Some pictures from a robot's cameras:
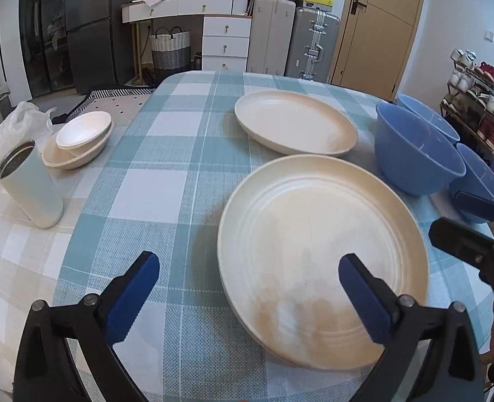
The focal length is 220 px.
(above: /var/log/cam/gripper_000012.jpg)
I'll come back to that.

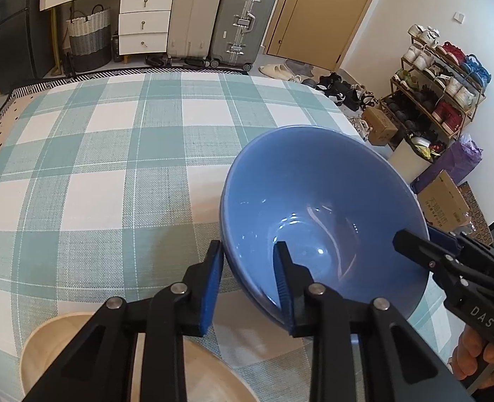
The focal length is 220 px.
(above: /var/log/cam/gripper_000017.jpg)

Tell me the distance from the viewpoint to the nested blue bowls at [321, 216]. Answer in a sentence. I'd estimate 23.0 cm.
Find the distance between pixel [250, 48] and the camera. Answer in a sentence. Pixel [250, 48] sits about 148.5 cm away.
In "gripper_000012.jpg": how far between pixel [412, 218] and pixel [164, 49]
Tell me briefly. Roughly 215.8 cm.
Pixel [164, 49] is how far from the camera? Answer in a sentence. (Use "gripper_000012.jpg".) Its depth is about 153.1 cm.
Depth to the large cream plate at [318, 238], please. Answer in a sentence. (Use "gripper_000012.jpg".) That's 22.2 cm.
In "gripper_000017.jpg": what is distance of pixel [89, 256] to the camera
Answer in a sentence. It's 19.2 cm away.
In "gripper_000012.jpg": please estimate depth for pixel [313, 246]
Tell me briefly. 21.6 cm from the camera.
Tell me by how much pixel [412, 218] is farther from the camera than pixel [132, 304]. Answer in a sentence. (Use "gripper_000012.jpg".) Pixel [412, 218] is farther by 12.9 cm.
